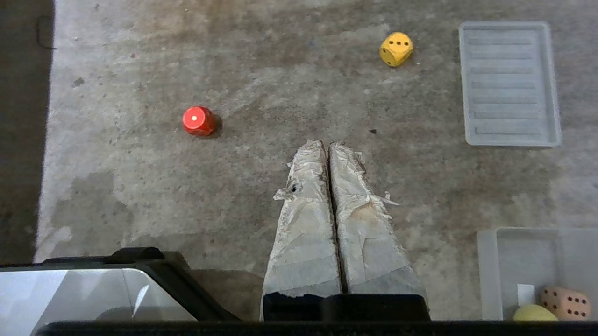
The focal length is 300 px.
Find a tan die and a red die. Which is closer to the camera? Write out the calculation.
Tan die: pixel (566, 303), depth ≈ 52.0 cm
Red die: pixel (198, 121), depth ≈ 61.2 cm
Compare the depths: 52.0 < 61.2
Closer to the camera: tan die
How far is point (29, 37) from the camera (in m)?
0.725
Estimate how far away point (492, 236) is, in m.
0.539
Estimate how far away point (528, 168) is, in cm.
60.8
